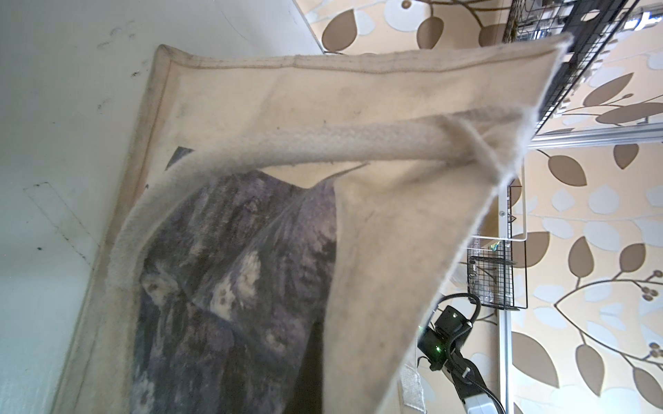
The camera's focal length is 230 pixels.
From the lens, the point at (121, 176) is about 0.198 m away.
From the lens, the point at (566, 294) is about 0.657 m away.
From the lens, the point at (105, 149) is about 0.189 m away.
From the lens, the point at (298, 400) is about 0.060 m away.
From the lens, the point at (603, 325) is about 0.615 m away.
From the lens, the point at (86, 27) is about 0.178 m away.
